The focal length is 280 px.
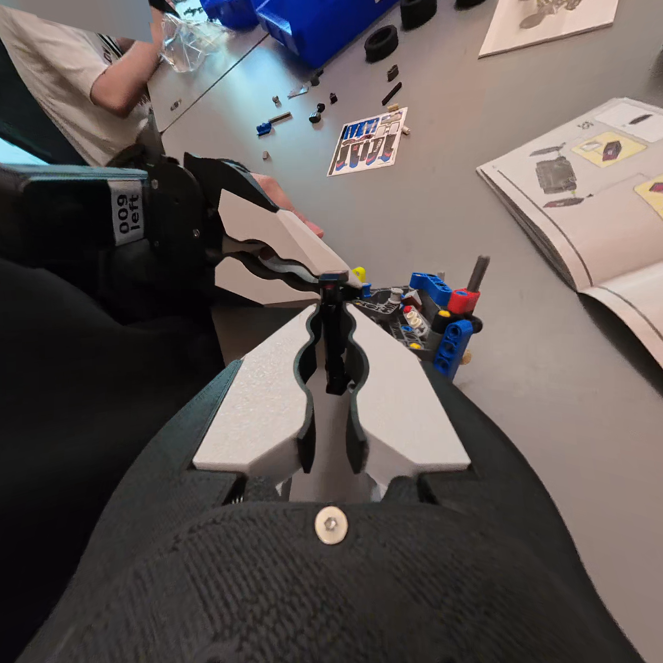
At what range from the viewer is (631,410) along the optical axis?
0.15 meters

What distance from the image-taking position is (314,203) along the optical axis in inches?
12.29

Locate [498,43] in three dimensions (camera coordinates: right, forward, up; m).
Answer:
(0.170, 0.284, 0.295)

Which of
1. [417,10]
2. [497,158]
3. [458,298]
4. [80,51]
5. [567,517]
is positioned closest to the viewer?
[458,298]

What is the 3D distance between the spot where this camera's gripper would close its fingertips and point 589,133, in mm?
238

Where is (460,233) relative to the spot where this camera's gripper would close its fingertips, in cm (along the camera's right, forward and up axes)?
(10.5, 7.2, 6.4)

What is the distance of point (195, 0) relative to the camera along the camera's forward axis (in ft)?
3.18

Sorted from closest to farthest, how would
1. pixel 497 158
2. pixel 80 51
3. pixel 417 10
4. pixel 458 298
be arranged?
1. pixel 458 298
2. pixel 497 158
3. pixel 417 10
4. pixel 80 51

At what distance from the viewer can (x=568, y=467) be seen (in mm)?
148

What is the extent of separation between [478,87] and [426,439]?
0.36m

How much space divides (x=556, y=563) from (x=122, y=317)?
0.36 meters

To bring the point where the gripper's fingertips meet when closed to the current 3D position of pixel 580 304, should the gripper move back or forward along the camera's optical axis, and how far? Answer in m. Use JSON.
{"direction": "forward", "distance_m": 0.021}

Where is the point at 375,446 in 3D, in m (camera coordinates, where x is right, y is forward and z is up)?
(0.011, 0.068, -0.028)

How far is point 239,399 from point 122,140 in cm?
128.0

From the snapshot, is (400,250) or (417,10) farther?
(417,10)

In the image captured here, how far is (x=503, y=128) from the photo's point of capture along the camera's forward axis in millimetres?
246

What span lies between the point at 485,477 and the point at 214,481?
59 millimetres

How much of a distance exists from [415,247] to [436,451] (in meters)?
0.20

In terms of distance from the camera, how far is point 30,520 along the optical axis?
0.15m

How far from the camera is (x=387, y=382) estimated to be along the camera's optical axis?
0.09 meters

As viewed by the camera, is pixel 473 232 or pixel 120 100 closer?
pixel 473 232

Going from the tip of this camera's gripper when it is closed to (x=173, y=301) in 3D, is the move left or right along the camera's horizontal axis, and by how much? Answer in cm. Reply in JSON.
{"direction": "left", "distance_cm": 17.8}

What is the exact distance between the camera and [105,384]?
222 mm

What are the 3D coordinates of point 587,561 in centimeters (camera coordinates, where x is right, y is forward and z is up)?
(12.3, 13.3, -11.0)

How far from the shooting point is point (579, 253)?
0.17 meters

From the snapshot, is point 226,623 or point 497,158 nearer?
point 226,623

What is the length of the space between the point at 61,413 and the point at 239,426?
20.4 centimetres
